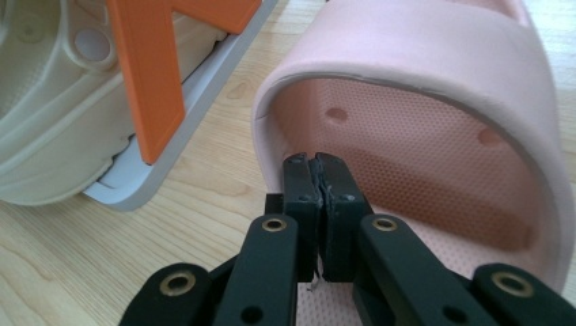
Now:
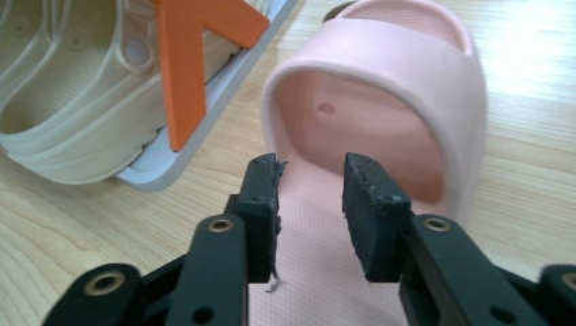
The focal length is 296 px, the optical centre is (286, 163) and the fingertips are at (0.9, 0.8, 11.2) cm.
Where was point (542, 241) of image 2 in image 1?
out of view
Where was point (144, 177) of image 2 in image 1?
[114, 195]
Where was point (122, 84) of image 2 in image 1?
[79, 86]
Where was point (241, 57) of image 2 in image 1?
[227, 45]
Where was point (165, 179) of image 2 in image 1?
[138, 198]
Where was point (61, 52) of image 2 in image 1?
[10, 45]
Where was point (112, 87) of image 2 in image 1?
[65, 90]
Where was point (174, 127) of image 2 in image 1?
[144, 136]
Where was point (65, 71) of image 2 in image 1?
[18, 68]
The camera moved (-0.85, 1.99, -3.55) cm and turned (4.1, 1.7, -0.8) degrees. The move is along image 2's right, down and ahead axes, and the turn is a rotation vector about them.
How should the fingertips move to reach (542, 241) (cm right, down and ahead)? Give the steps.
Same point in image 1: out of view, so can't triangulate
Depth by eye ~ 13.5 cm
Right of the camera = (x - centre x) * depth / focal length = (542 - 286) * 13.5 / 296 = 11.7 cm
Down from the camera = (y - centre y) * depth / focal length = (241 - 163) * 13.5 / 296 = 3.6 cm
From the fingertips = (right, down, depth) - fingertips = (11.7, 3.6, 13.5) - (0.9, 0.8, 11.2) = (10.8, 2.8, 2.3) cm
Would closing now pinch that exact spot? no
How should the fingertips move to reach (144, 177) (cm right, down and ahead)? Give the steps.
Same point in image 1: (114, 195)
Lens distortion: small
Without the rotation = (114, 195) rotated by (-4.1, -1.7, 0.8) degrees = (100, 215)
Disparity in x = 100 - 144 = -44 px
Pixels from centre = 100 - 286 = -186 px
Depth = (focal length * move right - pixels from centre * move ahead) / disparity = (296 * (-0.85) - (-186) * (-3.55)) / (-44) = (-251.6 - 660.3) / (-44) = -911.9 / (-44) = 20.7 cm
Right of the camera = (x - centre x) * depth / focal length = (144 - 286) * 20.7 / 296 = -9.9 cm
Down from the camera = (y - centre y) * depth / focal length = (177 - 163) * 20.7 / 296 = 1.0 cm
From the fingertips = (right, down, depth) - fingertips = (-9.9, 1.0, 20.7) - (0.9, 0.8, 11.2) = (-10.8, 0.2, 9.5) cm
Would closing now pinch that exact spot? no
